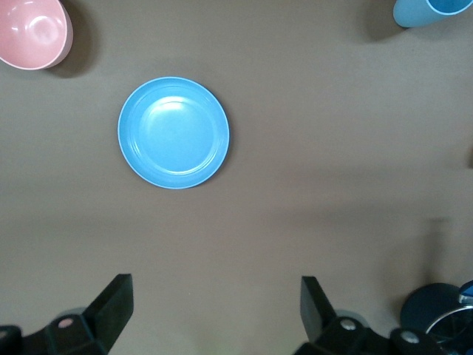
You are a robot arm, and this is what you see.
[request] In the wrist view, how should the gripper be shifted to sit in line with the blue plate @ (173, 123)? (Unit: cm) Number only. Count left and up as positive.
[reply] 10.5, 11.7
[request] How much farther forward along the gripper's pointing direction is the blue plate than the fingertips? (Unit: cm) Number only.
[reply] 37.6
